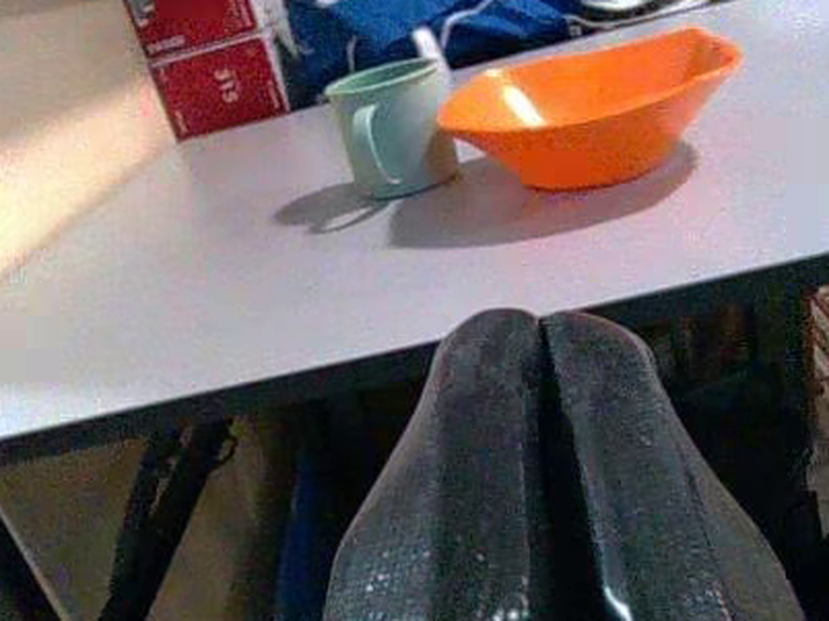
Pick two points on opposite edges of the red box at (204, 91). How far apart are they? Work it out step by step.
True size: about 15.4 cm
Edge pixels: (164, 102), (279, 71)
Apparent size = sqrt((279 - 164)^2 + (102 - 71)^2) = 119 px
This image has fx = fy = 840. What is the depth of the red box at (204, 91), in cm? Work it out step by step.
Depth = focal length * true size / apparent size = 840 * 15.4 / 119 = 108.7 cm
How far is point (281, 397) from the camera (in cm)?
38.5
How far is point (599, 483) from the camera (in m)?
0.064
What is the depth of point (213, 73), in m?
1.055
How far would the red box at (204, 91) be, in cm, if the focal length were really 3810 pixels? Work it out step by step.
Depth = focal length * true size / apparent size = 3810 * 15.4 / 119 = 493.1 cm
